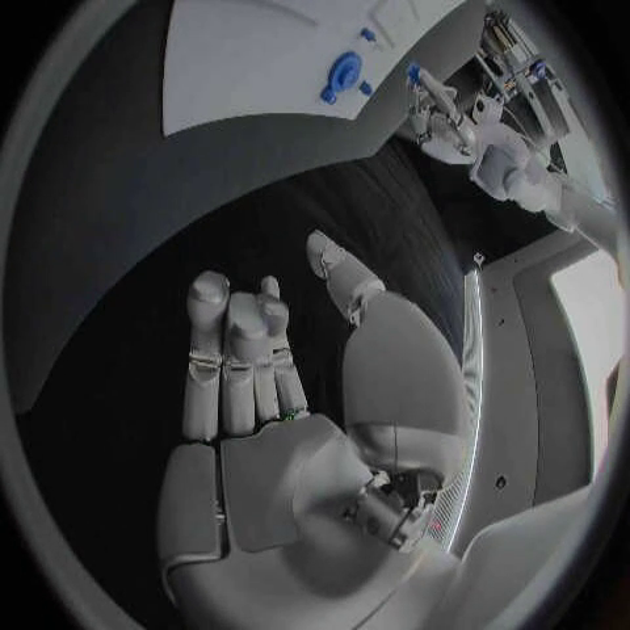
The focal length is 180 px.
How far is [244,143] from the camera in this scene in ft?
0.66

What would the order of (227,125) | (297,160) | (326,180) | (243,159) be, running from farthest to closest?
(326,180), (297,160), (243,159), (227,125)

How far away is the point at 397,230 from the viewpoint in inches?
53.37

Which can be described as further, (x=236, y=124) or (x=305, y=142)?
(x=305, y=142)

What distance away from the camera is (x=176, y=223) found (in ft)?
0.72

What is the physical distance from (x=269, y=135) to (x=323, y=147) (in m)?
0.20

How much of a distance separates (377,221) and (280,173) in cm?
109.5

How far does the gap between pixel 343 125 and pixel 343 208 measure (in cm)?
77.1

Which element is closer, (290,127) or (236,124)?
(236,124)

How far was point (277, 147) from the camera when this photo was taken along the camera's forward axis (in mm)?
262

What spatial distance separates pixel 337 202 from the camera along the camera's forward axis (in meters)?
1.04

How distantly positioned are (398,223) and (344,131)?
4.221ft

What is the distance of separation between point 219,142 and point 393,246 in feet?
4.43

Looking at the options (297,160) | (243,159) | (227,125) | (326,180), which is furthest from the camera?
(326,180)

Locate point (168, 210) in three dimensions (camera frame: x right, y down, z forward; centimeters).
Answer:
(-20.1, -11.7, 18.7)

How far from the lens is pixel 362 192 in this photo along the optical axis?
1226 mm

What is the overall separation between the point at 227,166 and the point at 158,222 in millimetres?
123

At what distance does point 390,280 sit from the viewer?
113.7 cm

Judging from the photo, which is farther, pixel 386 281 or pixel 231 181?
pixel 386 281

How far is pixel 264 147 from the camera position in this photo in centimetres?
23.9

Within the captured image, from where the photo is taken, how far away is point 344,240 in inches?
39.12

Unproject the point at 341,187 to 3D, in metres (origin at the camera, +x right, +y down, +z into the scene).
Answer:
(0.219, -0.711, 1.107)

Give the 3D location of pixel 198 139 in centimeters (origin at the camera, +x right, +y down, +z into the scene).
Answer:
(-12.9, -16.1, 14.2)
